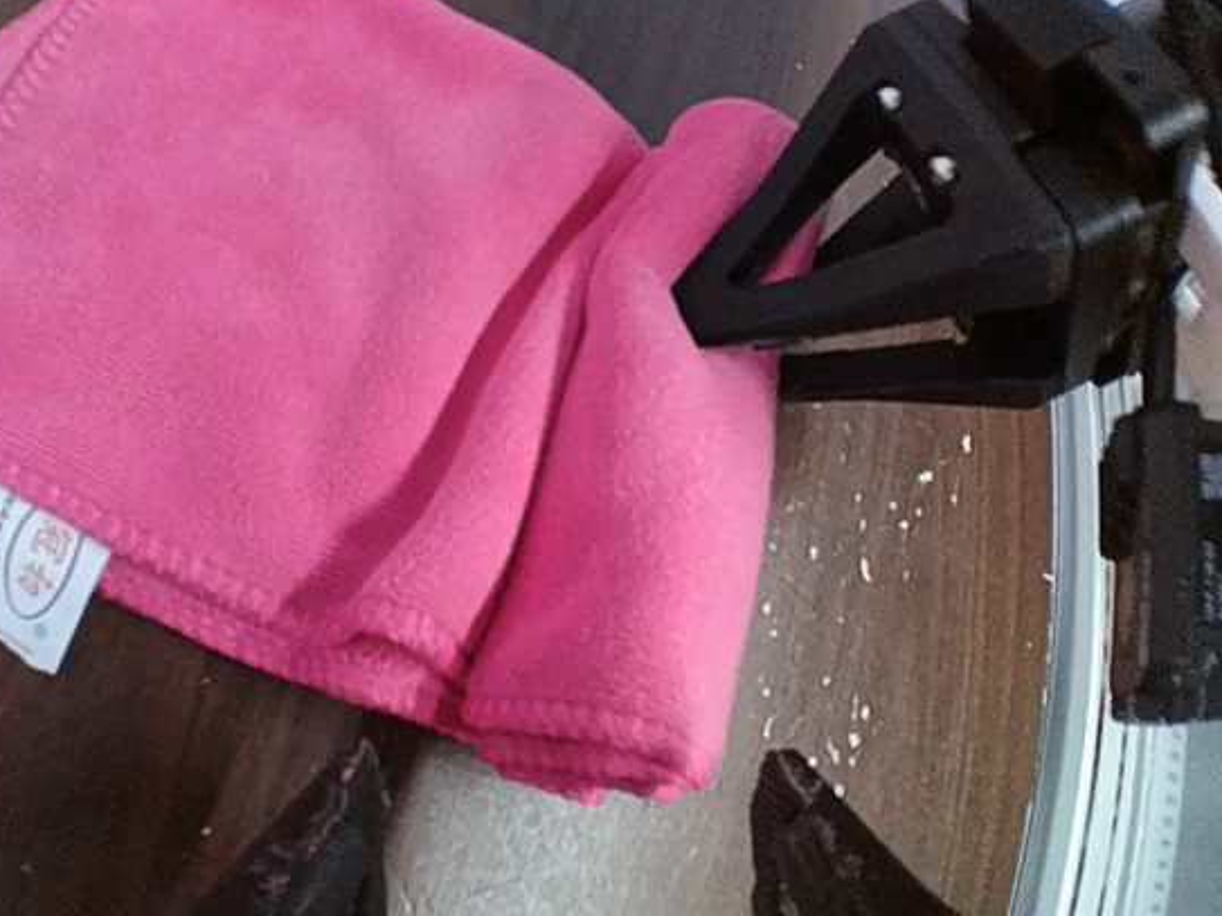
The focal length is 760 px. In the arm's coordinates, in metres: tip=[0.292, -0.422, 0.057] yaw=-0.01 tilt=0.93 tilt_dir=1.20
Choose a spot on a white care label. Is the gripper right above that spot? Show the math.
White care label: at (30, 568)
Where the gripper would land: (495, 776)
Error right in the image ≈ -0.082 m
Error up in the image ≈ 0.026 m
Image right, in the arm's axes = (cos(yaw), sin(yaw)) = (cos(-0.01), sin(-0.01)) = (1.000, -0.010)
Image up, in the arm's axes = (-sin(yaw), cos(yaw)) = (0.010, 1.000)
Move = error right × image right + error up × image up = -0.082 × (1.000, -0.010) + 0.026 × (0.010, 1.000) = (-0.082, 0.027) m
Goal = tip + move = (0.292, -0.422) + (-0.082, 0.027) = (0.210, -0.395) m
Distance to move = √((-0.082)² + 0.027²) = 0.086 m
Lined up (within 0.02 m)? 0.086 ≥ 0.02, so no
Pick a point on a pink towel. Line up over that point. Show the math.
Pink towel: at (255, 262)
Where the gripper would land: (495, 776)
Error right in the image ≈ -0.053 m
Error up in the image ≈ 0.088 m
Image right, in the arm's axes = (cos(yaw), sin(yaw)) = (cos(-0.01), sin(-0.01)) = (1.000, -0.010)
Image up, in the arm's axes = (-sin(yaw), cos(yaw)) = (0.010, 1.000)
Move = error right × image right + error up × image up = -0.053 × (1.000, -0.010) + 0.088 × (0.010, 1.000) = (-0.052, 0.089) m
Goal = tip + move = (0.292, -0.422) + (-0.052, 0.089) = (0.240, -0.333) m
Distance to move = √((-0.052)² + 0.089²) = 0.103 m
Lined up before moving (within 0.02 m)? 0.103 ≥ 0.02, so no
